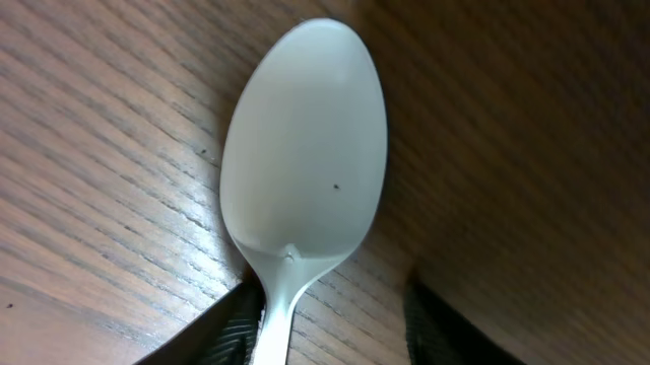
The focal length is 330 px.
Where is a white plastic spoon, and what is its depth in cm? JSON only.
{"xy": [303, 167], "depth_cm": 7.7}
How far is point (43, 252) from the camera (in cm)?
9.1
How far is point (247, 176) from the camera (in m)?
0.08
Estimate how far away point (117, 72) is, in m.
0.07
